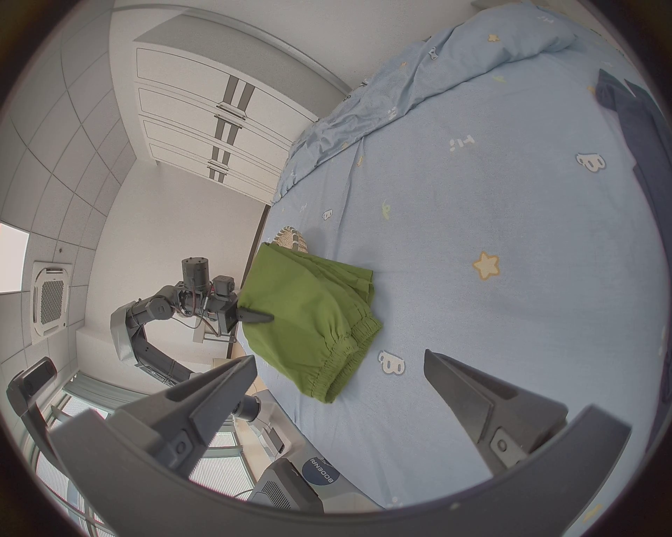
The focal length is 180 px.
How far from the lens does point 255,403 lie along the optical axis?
1.447 feet

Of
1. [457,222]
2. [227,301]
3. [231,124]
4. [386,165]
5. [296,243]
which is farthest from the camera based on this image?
[231,124]

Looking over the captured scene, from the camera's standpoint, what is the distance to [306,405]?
0.381 m

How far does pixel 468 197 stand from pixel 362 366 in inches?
13.22

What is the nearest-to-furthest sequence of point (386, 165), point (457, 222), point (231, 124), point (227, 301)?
1. point (457, 222)
2. point (227, 301)
3. point (386, 165)
4. point (231, 124)

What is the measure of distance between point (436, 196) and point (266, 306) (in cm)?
37.2

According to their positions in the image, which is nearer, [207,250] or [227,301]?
[227,301]

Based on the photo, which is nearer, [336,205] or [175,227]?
[336,205]

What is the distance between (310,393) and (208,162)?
2281mm

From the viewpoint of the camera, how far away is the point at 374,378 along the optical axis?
27.6 centimetres

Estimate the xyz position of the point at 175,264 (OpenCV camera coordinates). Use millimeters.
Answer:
(-2414, -71, 2194)

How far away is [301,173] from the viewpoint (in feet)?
2.749

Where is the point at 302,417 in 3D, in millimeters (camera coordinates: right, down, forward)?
(-82, 372, 376)

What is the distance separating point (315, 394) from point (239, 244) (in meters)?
2.964

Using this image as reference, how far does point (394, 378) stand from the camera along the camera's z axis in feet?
0.817

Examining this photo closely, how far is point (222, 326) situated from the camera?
0.303 meters

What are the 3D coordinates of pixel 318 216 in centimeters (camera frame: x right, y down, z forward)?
(-5.7, -18.0, 60.0)

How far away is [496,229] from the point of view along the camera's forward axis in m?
0.192

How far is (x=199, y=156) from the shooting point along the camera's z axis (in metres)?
1.424

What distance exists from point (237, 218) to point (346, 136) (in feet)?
8.707

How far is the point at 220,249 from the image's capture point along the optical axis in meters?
2.576

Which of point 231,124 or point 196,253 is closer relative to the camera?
point 231,124

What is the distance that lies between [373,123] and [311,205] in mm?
363
